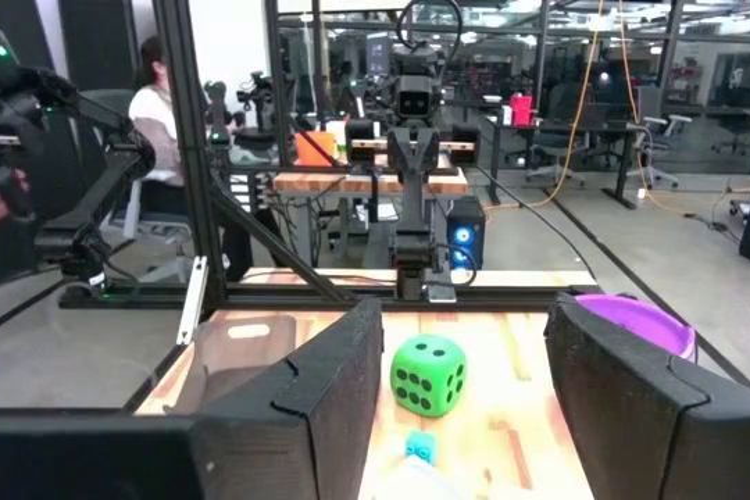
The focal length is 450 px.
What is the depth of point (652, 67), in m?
4.409
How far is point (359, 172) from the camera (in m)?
1.725
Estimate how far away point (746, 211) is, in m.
3.613
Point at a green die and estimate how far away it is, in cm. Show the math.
Position in the image: (427, 375)
Endpoints: (428, 335), (428, 415)
Size in pixels = 415 - 335 = 80 px
True size ~ 10.3 cm
Distance from the camera = focal length * true size / size in pixels = 450 * 10.3 / 80 = 57.9 cm
